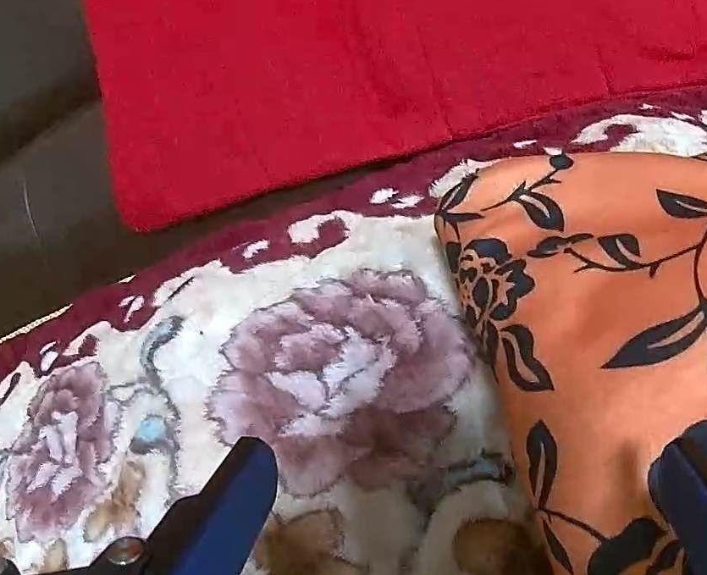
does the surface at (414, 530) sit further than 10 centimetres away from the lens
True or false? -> true
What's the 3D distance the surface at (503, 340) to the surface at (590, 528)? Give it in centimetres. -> 8.0 centimetres
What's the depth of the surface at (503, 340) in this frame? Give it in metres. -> 0.186 metres
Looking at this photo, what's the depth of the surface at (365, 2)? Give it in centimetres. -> 38.7 centimetres
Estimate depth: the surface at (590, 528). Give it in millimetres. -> 124 millimetres
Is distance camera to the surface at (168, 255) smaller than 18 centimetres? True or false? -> false
